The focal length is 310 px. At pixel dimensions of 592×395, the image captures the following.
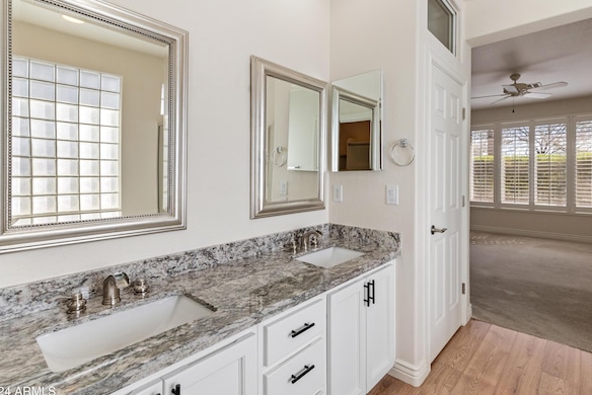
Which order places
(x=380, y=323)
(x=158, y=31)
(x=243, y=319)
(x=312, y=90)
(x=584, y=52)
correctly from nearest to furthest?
(x=243, y=319) < (x=158, y=31) < (x=380, y=323) < (x=312, y=90) < (x=584, y=52)

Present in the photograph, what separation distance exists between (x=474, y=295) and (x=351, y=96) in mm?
2622

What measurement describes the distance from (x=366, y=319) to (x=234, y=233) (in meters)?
0.87

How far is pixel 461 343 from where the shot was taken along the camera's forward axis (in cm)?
240

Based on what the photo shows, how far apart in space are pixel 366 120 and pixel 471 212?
6.33 metres

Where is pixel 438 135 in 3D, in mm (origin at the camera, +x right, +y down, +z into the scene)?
(1008, -440, 2138)

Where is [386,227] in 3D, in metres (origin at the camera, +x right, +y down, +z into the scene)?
(0.60, 0.20, 2.02)

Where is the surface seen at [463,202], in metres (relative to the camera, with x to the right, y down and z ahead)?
(1.48, 0.04, 2.66)

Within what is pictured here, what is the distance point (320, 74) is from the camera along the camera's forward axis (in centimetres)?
225

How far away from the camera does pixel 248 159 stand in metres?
1.78

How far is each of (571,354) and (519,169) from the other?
5157 mm

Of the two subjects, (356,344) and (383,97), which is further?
(383,97)

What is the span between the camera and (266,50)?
1.86 m

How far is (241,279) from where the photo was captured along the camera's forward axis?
4.74 feet

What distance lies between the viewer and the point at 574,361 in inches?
84.0

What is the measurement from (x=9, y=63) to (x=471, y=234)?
7523 mm

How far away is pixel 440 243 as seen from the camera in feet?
7.23

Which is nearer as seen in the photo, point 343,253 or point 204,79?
point 204,79

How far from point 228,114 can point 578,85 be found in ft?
20.0

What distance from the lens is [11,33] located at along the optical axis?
41.9 inches

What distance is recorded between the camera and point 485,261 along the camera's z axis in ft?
14.7

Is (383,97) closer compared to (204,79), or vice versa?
(204,79)

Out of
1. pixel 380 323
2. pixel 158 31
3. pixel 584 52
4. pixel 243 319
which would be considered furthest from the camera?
pixel 584 52
